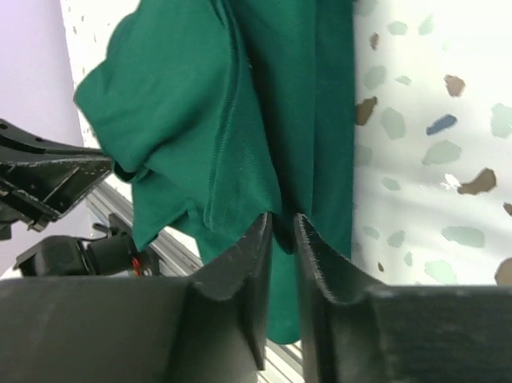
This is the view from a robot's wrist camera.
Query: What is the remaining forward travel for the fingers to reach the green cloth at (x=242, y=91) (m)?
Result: 0.032
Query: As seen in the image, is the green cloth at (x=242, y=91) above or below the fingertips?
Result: above
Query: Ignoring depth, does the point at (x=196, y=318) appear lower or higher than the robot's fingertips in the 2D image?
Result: lower
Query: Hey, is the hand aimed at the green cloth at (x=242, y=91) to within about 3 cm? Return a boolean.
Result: false
